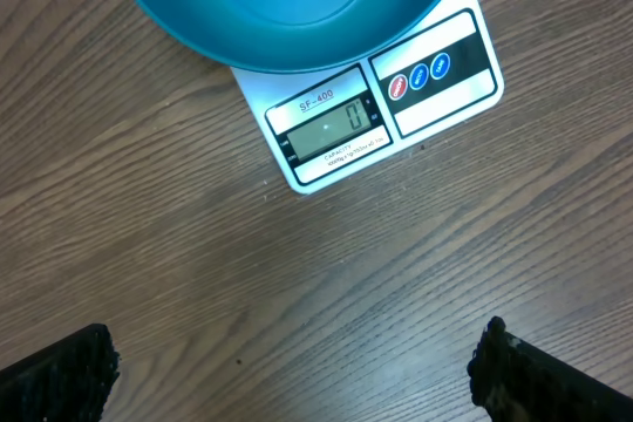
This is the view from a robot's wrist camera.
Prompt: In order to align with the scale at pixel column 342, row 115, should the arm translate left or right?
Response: right

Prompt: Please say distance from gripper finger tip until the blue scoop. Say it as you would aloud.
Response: seven inches

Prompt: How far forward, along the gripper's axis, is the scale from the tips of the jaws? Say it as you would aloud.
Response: seven inches

